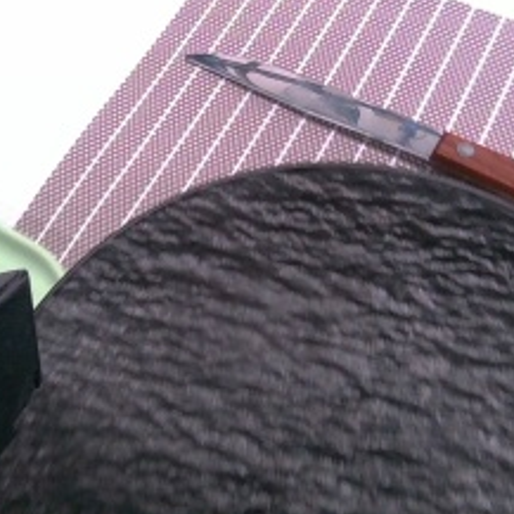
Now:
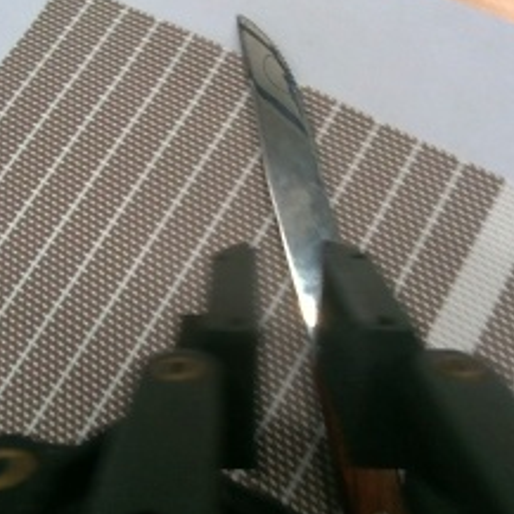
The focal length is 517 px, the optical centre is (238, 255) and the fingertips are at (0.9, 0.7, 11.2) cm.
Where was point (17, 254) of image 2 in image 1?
[223, 107]
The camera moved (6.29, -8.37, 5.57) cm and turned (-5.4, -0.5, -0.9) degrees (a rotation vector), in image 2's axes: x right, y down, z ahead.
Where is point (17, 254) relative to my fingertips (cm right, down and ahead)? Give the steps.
Same point in image 1: (223, 107)
Lens distortion: small
With the camera's turn undone = (223, 107) rotated by (5.4, 0.5, 0.9) degrees = (230, 52)
Parallax in x = 230 - 17 = 213 px
Pixels from centre = 230 - 238 = -8 px
Depth = (focal length * move right - pixels from centre * move ahead) / parallax = (517 * 6.29 - (-8) * 5.57) / 213 = (3251.93 - (-44.56)) / 213 = 3296.49 / 213 = 15.5 cm
Right of the camera = (x - centre x) * depth / focal length = (17 - 238) * 15.5 / 517 = -6.6 cm
Down from the camera = (y - centre y) * depth / focal length = (254 - 255) * 15.5 / 517 = 0.0 cm
From the fingertips = (right, down, depth) - fingertips = (-6.6, 0.0, 15.5) - (0.9, 0.7, 11.2) = (-7.5, -0.7, 4.3) cm
Between the fingers? no
